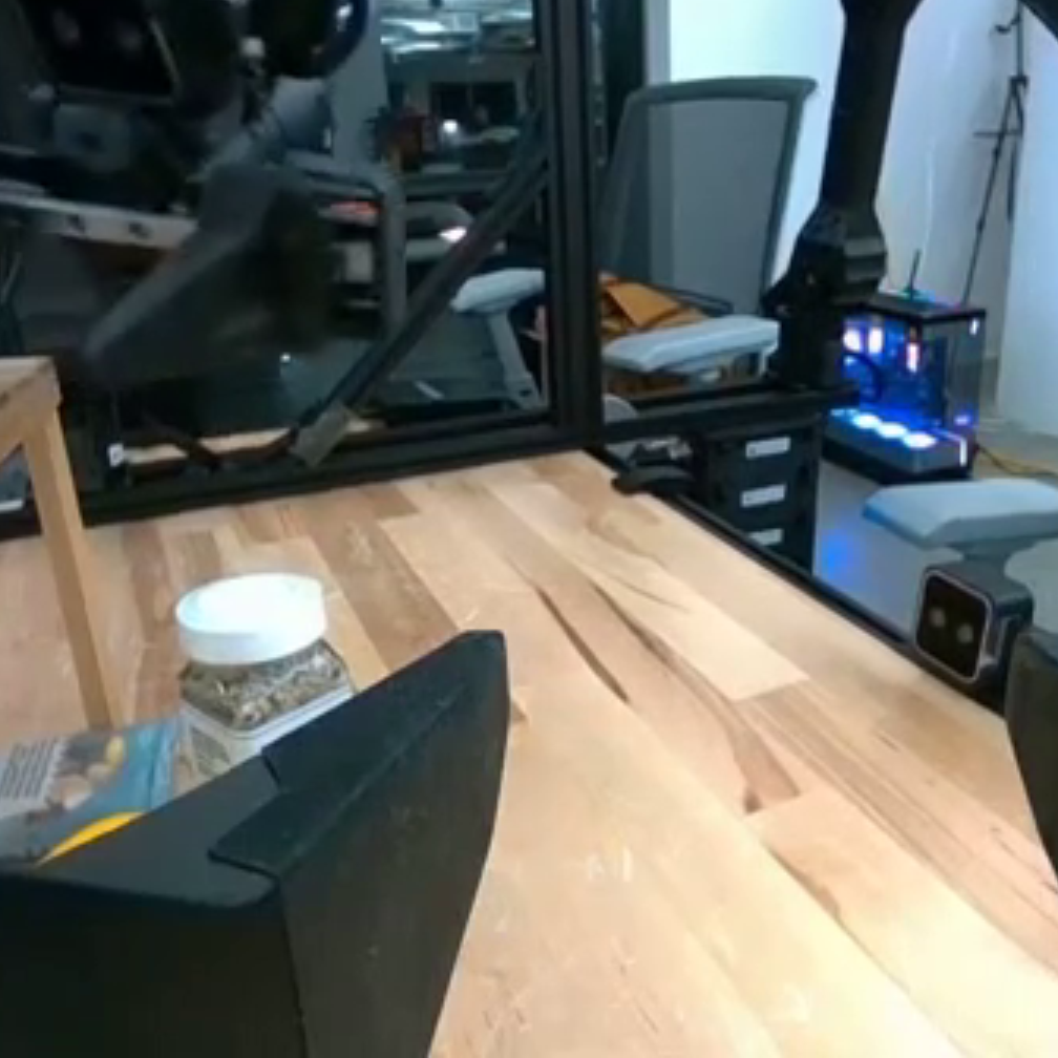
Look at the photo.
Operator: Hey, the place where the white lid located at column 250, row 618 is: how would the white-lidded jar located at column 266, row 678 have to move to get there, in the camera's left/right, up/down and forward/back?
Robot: Left 0.5 cm, up 1.8 cm and forward 0.1 cm.
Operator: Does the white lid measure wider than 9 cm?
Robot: Nope.
